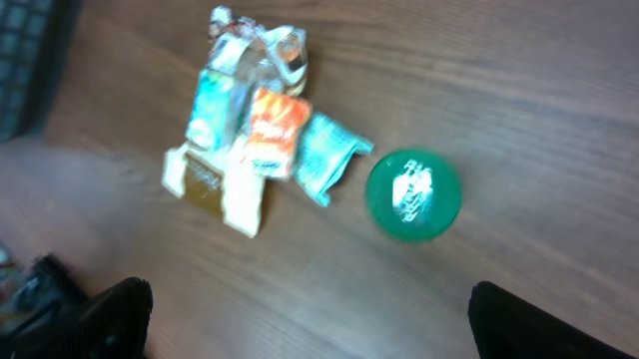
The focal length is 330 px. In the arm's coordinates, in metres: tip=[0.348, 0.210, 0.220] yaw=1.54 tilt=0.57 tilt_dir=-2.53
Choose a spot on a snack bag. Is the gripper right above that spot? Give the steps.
Snack bag: at (281, 113)
Where the gripper would land: (389, 232)
Offset right in the image ≈ -0.097 m
Offset up in the image ≈ 0.095 m
Image right, in the arm's axes = (cos(yaw), sin(yaw)) = (cos(1.54), sin(1.54)) = (0.031, 1.000)
Image up, in the arm's axes = (-sin(yaw), cos(yaw)) = (-1.000, 0.031)
Move = offset right * image right + offset up * image up = -0.097 * (0.031, 1.000) + 0.095 * (-1.000, 0.031) = (-0.098, -0.094) m
New position = tip + move = (0.348, 0.210) + (-0.098, -0.094) = (0.250, 0.116) m
Length of the move = sqrt((-0.098)^2 + (-0.094)^2) = 0.136 m
Lined up (within 0.02 m)? 0.136 >= 0.02, so no
